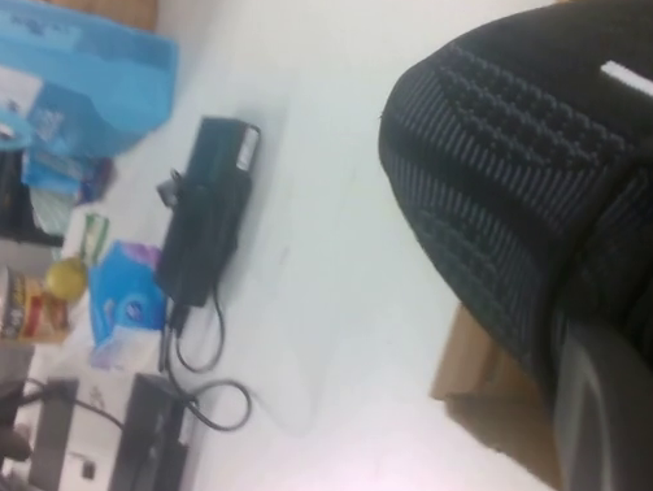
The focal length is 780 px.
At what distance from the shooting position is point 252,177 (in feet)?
2.712

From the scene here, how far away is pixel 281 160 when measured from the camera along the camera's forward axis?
0.781m

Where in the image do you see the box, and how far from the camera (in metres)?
(477, 370), 0.338 metres

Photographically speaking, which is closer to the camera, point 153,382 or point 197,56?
point 153,382

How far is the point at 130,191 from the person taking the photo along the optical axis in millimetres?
1189

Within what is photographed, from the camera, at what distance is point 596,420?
0.092 m

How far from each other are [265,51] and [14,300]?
637 mm

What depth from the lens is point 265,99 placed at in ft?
2.788

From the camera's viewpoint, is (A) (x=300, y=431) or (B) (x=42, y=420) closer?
(A) (x=300, y=431)

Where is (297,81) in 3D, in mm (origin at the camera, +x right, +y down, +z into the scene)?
(-29, -167, 792)

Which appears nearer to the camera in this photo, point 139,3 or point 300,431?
point 300,431

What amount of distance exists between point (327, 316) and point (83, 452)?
1.938 ft

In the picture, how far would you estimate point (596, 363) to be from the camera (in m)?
0.104

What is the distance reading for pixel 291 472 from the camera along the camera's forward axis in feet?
2.119

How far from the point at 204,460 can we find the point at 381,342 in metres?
0.287

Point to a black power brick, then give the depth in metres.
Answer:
(205, 213), 0.784 metres

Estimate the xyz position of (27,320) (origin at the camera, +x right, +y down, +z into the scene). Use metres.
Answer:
(-0.475, 0.119, 1.257)

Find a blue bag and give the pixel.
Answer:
[53,77]

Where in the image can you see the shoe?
[521,156]

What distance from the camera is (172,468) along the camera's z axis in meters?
0.775

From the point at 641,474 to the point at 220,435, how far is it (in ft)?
2.378
